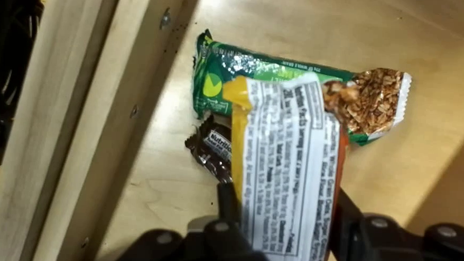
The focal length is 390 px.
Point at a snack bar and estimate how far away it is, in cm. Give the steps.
Position in the image: (287, 182)
Edge pixels: (237, 188), (336, 179)
Size in the image = √((336 - 237)² + (188 - 179)²) = 99 px
Real size ≈ 3.7 cm
Distance from the camera = focal length × real size / size in the image = 390 × 3.7 / 99 = 14.6 cm
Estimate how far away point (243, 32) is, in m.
0.25
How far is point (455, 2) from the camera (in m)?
0.18
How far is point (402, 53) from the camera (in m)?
0.24
